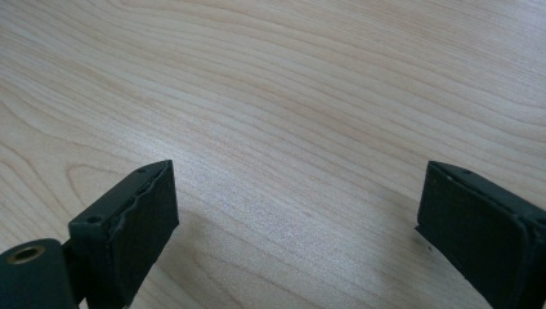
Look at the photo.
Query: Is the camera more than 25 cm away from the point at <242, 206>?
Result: no
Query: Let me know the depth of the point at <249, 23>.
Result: roughly 15.5 cm
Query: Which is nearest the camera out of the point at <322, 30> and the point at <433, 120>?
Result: the point at <433, 120>
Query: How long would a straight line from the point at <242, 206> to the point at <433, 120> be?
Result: roughly 9.2 cm
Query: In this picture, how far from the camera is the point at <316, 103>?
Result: roughly 12.9 cm
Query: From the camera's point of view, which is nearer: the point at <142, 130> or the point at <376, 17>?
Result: the point at <142, 130>
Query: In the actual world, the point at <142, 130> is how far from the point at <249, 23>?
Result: roughly 8.3 cm
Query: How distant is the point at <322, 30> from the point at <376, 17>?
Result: roughly 3.3 cm
